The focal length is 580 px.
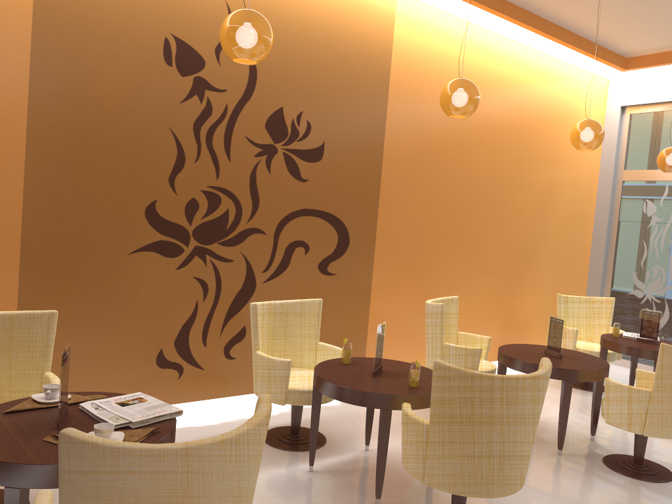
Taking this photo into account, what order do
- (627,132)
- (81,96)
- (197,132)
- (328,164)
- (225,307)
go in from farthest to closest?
(627,132) > (328,164) > (225,307) > (197,132) > (81,96)

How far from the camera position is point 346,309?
220 inches

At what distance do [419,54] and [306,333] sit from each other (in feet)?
10.1

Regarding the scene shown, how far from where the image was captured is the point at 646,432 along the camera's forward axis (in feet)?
13.2

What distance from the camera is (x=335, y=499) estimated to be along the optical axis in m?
3.48

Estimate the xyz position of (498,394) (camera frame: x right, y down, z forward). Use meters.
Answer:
(0.78, 0.69, 2.80)

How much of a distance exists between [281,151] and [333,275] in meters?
1.25

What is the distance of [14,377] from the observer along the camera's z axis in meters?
3.29

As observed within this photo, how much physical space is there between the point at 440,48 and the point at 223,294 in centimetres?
339

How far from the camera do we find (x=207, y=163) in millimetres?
4573

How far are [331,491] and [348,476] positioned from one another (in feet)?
0.84

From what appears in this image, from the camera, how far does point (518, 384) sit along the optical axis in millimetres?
2814

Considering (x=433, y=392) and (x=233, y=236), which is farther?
(x=233, y=236)

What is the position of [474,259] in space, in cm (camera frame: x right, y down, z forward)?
(158, 9, 665)

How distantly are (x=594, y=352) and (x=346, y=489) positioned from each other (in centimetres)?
390

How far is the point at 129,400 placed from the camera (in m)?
2.81

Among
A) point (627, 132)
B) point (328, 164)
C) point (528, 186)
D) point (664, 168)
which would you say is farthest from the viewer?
point (627, 132)

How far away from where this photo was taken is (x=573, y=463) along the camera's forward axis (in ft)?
14.2

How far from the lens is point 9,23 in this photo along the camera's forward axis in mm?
3675

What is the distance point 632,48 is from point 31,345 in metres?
7.12

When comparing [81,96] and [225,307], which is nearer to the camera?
[81,96]

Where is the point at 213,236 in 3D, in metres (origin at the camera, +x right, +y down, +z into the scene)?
(-0.98, -0.12, 4.66)

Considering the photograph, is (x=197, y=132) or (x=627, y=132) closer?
(x=197, y=132)
